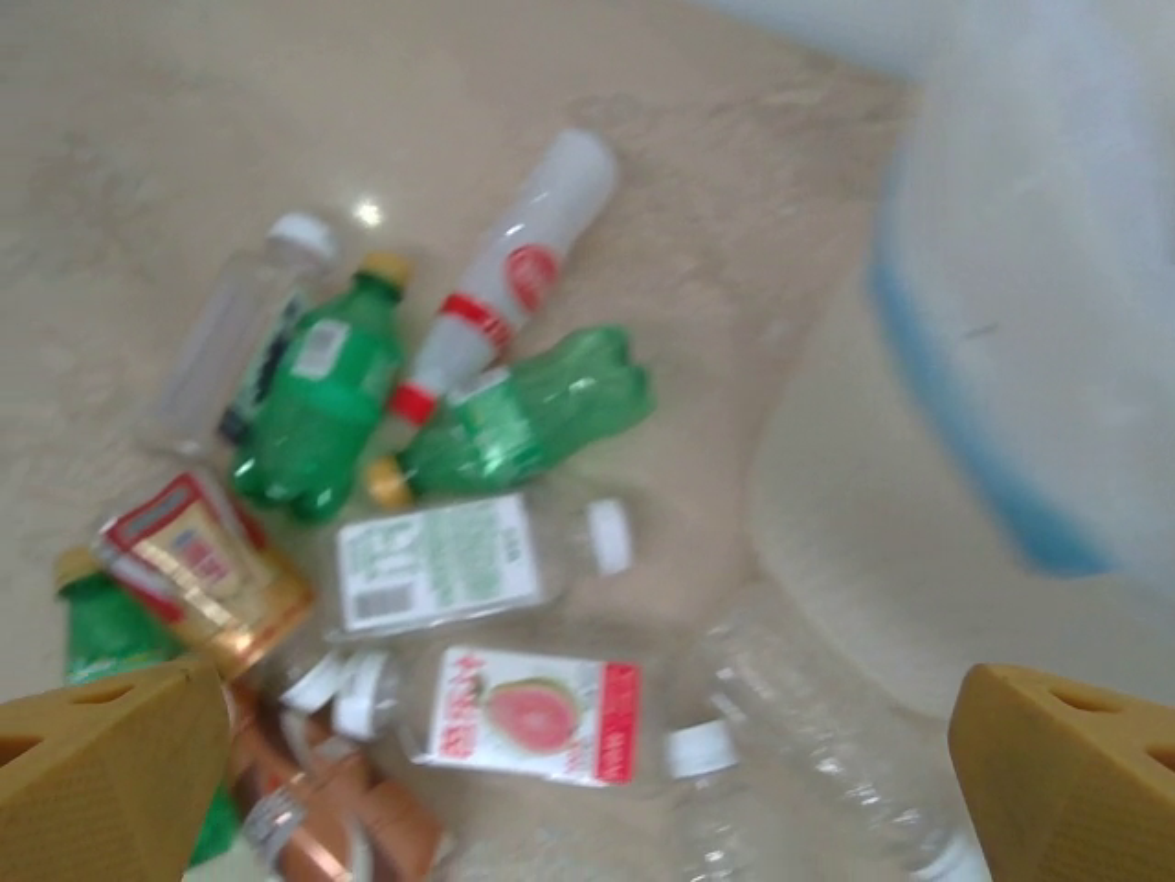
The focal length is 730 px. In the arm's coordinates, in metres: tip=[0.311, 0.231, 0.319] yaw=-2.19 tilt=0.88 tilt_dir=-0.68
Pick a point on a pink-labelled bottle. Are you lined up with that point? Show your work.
Pink-labelled bottle: pixel (531, 710)
Where the gripper would land if lowered straight down: (553, 736)
Offset right in the picture ≈ -0.011 m
Offset up in the picture ≈ 0.012 m
Picture right, in the arm's axes = (cos(yaw), sin(yaw)) = (cos(-2.19), sin(-2.19)) = (-0.580, -0.814)
Picture up, in the arm's axes = (-sin(yaw), cos(yaw)) = (0.814, -0.580)
Move = offset right · picture right + offset up · picture up = -0.011 · (-0.580, -0.814) + 0.012 · (0.814, -0.580) = (0.016, 0.002) m
New position = tip + move = (0.311, 0.231) + (0.016, 0.002) = (0.327, 0.233) m
Distance to move = √(0.016² + 0.002²) = 0.016 m
Lined up (within 0.02 m)? 0.016 < 0.02, so yes
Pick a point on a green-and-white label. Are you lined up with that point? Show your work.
Green-and-white label: pixel (439, 561)
Where the gripper would land if lowered straight down: (553, 736)
Offset right in the picture ≈ -0.059 m
Offset up in the picture ≈ 0.081 m
Picture right, in the arm's axes = (cos(yaw), sin(yaw)) = (cos(-2.19), sin(-2.19)) = (-0.580, -0.814)
Picture up, in the arm's axes = (-sin(yaw), cos(yaw)) = (0.814, -0.580)
Move = offset right · picture right + offset up · picture up = -0.059 · (-0.580, -0.814) + 0.081 · (0.814, -0.580) = (0.100, 0.001) m
New position = tip + move = (0.311, 0.231) + (0.100, 0.001) = (0.411, 0.232) m
Distance to move = √(0.100² + 0.001²) = 0.100 m
Lined up (within 0.02 m)? 0.100 ≥ 0.02, so no
